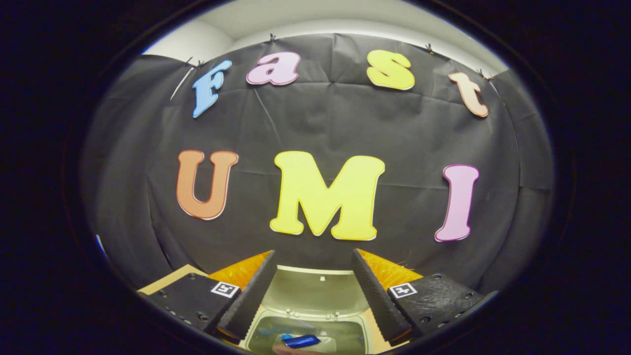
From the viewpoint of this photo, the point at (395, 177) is 17 in away.
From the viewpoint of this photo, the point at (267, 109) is 19 in away.
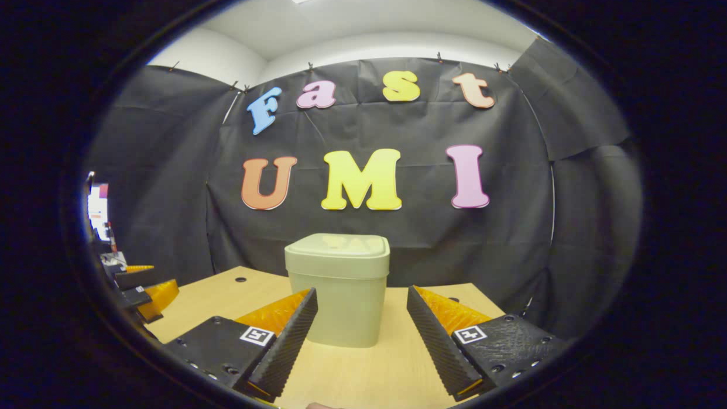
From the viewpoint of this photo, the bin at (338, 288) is 12 in away.
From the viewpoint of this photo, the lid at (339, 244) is 14 in away.
